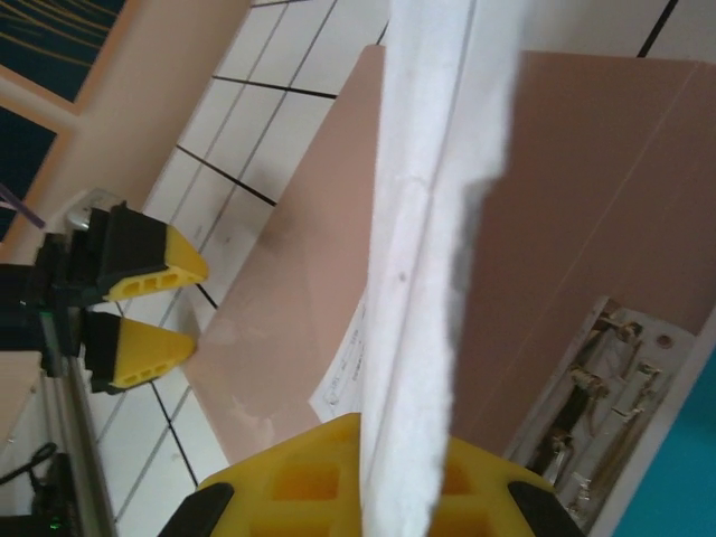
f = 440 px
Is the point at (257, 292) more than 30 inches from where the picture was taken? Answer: no
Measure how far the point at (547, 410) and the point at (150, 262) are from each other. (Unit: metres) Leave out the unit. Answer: 0.225
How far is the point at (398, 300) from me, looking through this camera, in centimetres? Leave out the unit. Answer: 6.6
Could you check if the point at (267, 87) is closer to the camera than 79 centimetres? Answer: yes
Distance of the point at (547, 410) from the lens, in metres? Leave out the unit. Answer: 0.175
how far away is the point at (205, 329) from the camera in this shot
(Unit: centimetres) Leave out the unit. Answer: 37.5
